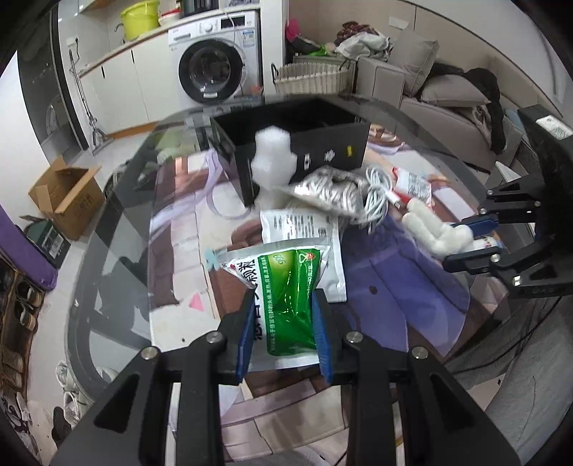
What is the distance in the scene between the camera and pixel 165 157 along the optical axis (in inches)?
13.19

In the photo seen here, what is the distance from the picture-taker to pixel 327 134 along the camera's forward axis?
21.9cm

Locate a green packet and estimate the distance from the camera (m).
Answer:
[286, 297], 0.114 m

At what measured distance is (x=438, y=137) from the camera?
1040 millimetres

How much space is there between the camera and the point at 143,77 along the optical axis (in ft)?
3.611

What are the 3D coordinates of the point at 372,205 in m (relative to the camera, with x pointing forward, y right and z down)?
(0.189, 0.079, -0.031)

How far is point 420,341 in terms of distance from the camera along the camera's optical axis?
0.479 ft

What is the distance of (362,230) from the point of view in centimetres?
22.0

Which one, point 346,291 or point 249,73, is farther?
point 249,73

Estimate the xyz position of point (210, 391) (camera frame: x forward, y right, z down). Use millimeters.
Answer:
(51, -22, 45)

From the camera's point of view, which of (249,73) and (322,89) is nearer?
(322,89)

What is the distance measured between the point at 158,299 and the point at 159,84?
1.808 meters

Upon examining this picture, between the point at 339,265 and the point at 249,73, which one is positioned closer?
the point at 339,265

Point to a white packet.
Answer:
(301,236)

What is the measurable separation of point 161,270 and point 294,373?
0.509ft

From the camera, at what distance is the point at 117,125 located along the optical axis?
1.427 m

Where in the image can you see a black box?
(322, 143)

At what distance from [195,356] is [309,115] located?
32.5 centimetres

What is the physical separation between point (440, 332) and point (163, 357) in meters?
0.207

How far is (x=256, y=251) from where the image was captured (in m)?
0.124
